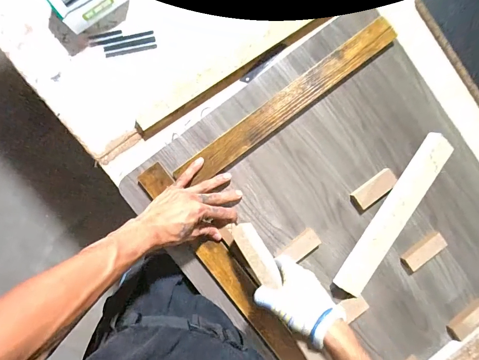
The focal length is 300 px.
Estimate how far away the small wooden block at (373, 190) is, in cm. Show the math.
Opposite edges: (354, 204), (394, 174)
True size ~ 9.0 cm
Size in pixels = sqrt((394 - 354)**2 + (204 - 174)**2) = 50 px
Depth = focal length * true size / size in pixels = 300 * 9.0 / 50 = 54.0 cm
